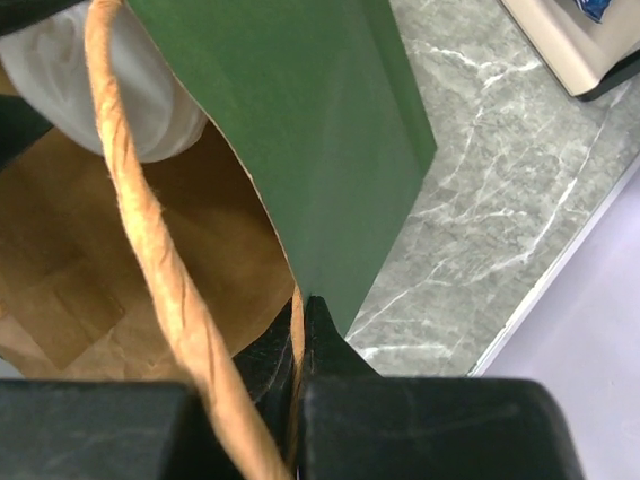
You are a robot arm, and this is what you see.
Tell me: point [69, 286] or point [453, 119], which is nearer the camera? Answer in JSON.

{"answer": "point [69, 286]"}

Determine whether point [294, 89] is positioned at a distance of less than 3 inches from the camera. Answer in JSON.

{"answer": false}

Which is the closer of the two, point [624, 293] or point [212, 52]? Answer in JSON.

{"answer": "point [212, 52]"}

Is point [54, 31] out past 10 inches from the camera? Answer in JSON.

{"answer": false}

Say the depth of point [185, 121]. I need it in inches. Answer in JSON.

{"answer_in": 7}

